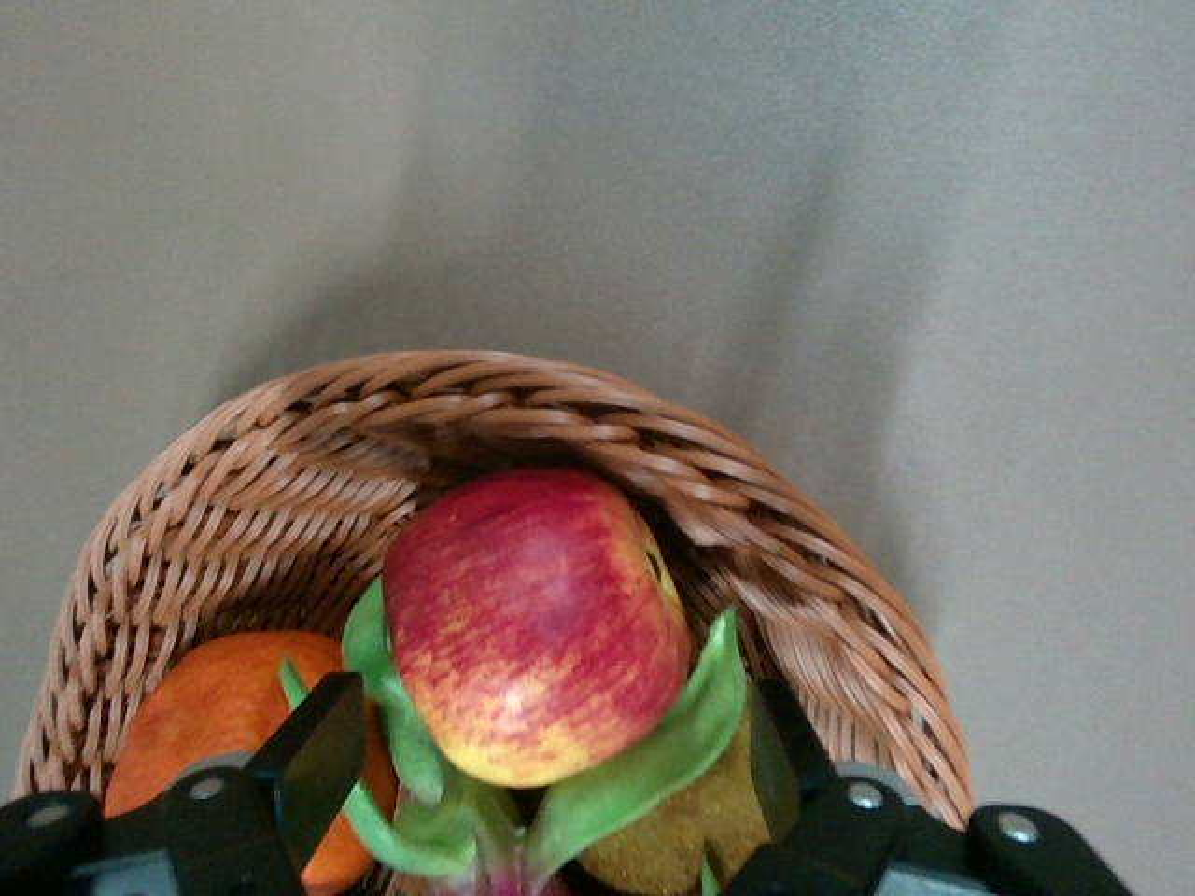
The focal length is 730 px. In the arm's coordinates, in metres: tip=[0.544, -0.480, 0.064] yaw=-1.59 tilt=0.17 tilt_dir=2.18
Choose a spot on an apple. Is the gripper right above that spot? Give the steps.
Apple: at (534, 650)
Going straight down, the gripper lands at: (557, 730)
Error right in the picture ~ -0.001 m
Error up in the picture ~ 0.026 m
Picture right, in the arm's axes = (cos(yaw), sin(yaw)) = (cos(-1.59), sin(-1.59)) = (-0.019, -1.000)
Picture up, in the arm's axes = (-sin(yaw), cos(yaw)) = (1.000, -0.019)
Move = error right * picture right + error up * picture up = -0.001 * (-0.019, -1.000) + 0.026 * (1.000, -0.019) = (0.026, 0.001) m
Target = tip + move = (0.544, -0.480) + (0.026, 0.001) = (0.570, -0.479) m
Length of the move = sqrt(0.026**2 + 0.001**2) = 0.026 m
Lined up (within 0.02 m)? 0.026 >= 0.02, so no
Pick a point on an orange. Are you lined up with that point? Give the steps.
Orange: at (215, 717)
Going straight down, the gripper lands at: (557, 730)
Error right in the picture ~ -0.089 m
Error up in the picture ~ -0.005 m
Picture right, in the arm's axes = (cos(yaw), sin(yaw)) = (cos(-1.59), sin(-1.59)) = (-0.019, -1.000)
Picture up, in the arm's axes = (-sin(yaw), cos(yaw)) = (1.000, -0.019)
Move = error right * picture right + error up * picture up = -0.089 * (-0.019, -1.000) + (-0.005) * (1.000, -0.019) = (-0.003, 0.089) m
Target = tip + move = (0.544, -0.480) + (-0.003, 0.089) = (0.541, -0.391) m
Length of the move = sqrt((-0.003)**2 + 0.089**2) = 0.089 m
Lined up (within 0.02 m)? 0.089 >= 0.02, so no
